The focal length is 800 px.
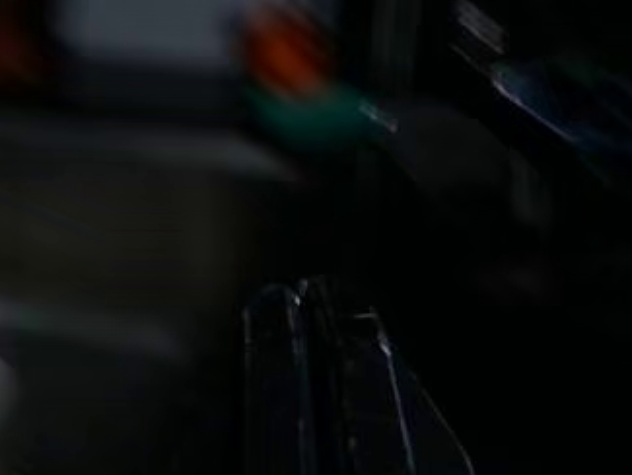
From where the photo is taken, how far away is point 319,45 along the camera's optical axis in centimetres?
71.2

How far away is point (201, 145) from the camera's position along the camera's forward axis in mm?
682

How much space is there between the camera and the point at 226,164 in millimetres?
674

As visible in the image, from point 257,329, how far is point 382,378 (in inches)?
0.70

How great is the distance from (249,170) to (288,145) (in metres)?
0.04

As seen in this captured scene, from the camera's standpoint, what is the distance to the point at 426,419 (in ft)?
0.27

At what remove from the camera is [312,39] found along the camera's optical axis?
702mm

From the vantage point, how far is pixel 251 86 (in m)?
0.72

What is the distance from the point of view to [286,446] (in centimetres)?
8.0

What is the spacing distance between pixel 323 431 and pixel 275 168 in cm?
58.7

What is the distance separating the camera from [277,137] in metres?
0.68

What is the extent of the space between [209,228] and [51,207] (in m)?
0.15

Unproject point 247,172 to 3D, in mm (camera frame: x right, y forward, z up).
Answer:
(-60, 668, 57)

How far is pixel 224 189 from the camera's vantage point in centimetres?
67.7

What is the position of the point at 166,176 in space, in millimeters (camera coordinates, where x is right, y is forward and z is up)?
(-134, 682, 55)

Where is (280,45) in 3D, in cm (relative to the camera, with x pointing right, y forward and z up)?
(-3.3, 69.5, 17.5)
